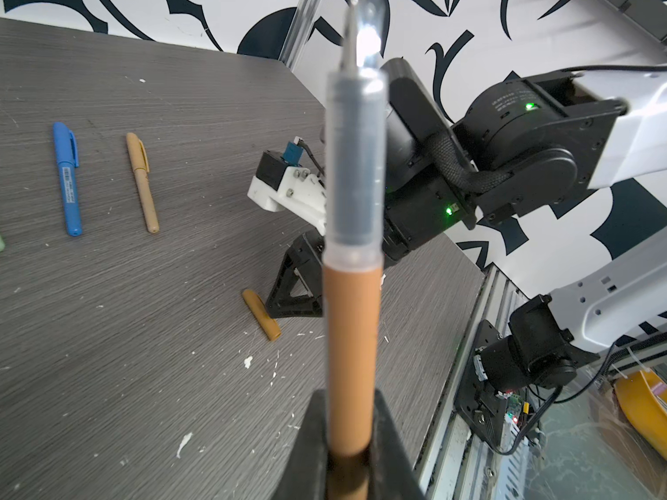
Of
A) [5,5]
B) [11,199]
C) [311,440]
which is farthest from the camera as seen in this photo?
[5,5]

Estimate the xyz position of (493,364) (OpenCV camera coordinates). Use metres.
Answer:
(0.231, 0.154, 0.422)

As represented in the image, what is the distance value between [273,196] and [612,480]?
0.65 meters

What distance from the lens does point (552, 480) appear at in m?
0.39

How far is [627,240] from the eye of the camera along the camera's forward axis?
537mm

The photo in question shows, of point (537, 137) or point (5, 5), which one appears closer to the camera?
point (537, 137)

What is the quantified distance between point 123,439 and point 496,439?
0.41 m

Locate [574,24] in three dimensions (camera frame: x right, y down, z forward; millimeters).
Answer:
(413, -362, 476)

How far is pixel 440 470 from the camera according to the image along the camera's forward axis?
0.33 metres

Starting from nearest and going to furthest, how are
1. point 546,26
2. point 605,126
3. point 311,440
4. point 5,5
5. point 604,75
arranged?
point 311,440 < point 605,126 < point 604,75 < point 5,5 < point 546,26

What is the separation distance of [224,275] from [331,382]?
0.29 m

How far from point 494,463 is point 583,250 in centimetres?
45.3

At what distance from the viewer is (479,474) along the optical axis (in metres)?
0.34

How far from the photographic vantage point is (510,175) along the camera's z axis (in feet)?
0.57

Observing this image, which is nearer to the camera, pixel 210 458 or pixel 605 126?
pixel 605 126

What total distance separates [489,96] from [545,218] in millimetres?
521

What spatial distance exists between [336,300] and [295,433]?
26.8 cm

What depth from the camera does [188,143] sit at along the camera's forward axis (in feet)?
1.38

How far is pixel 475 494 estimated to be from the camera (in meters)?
0.33

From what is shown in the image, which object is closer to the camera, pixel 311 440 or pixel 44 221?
pixel 311 440

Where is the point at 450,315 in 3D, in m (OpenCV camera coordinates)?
(0.199, 0.103, 0.496)

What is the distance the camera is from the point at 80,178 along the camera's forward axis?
31.2cm

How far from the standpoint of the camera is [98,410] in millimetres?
223
